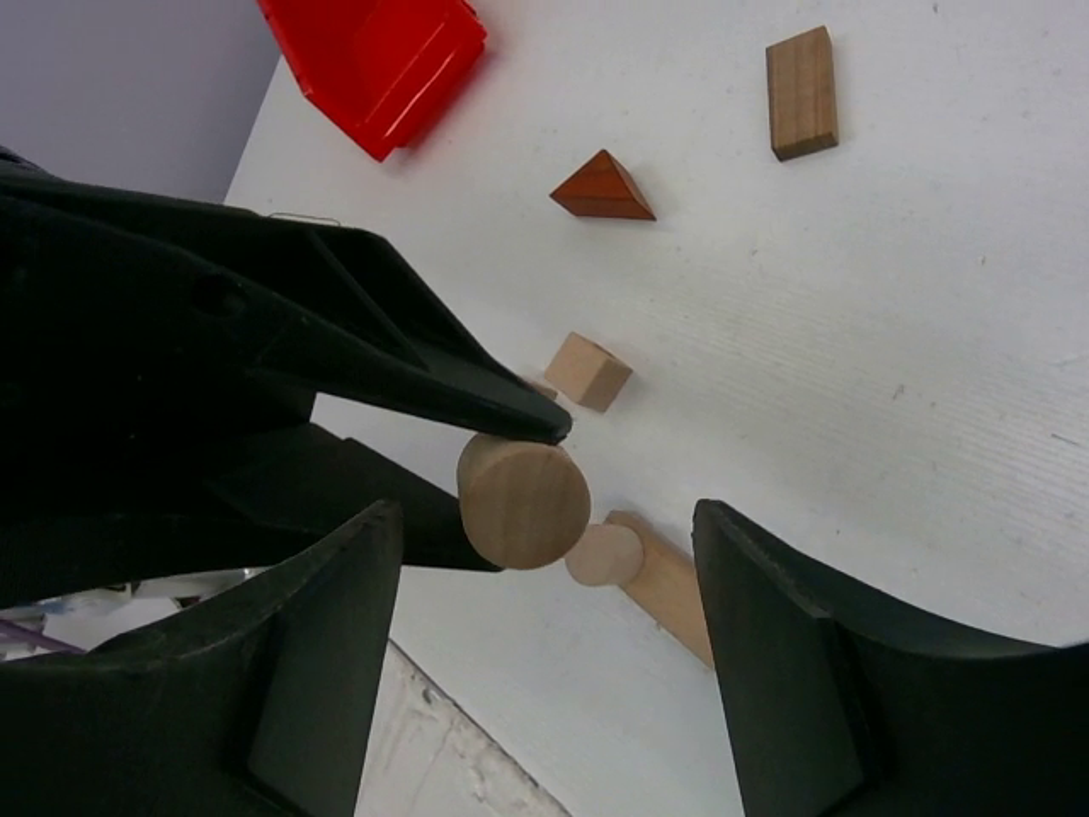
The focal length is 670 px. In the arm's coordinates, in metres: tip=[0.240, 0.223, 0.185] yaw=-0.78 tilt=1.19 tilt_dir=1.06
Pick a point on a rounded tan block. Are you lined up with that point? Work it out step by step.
Rounded tan block: at (523, 494)
Where the gripper would land if lowered vertically: (552, 499)
Offset right in the picture ≈ -0.004 m
Offset up in the picture ≈ 0.001 m
Picture right, in the arm's axes = (cos(yaw), sin(yaw)) = (cos(-0.78), sin(-0.78)) = (0.711, -0.703)
Picture up, in the arm's axes = (-sin(yaw), cos(yaw)) = (0.703, 0.711)
Move = offset right * picture right + offset up * picture up = -0.004 * (0.711, -0.703) + 0.001 * (0.703, 0.711) = (-0.002, 0.004) m
Target = tip + move = (0.240, 0.223) + (-0.002, 0.004) = (0.238, 0.227) m
Distance to move = sqrt((-0.002)^2 + 0.004^2) = 0.004 m
Lined up (within 0.02 m)? 0.004 < 0.02, so yes
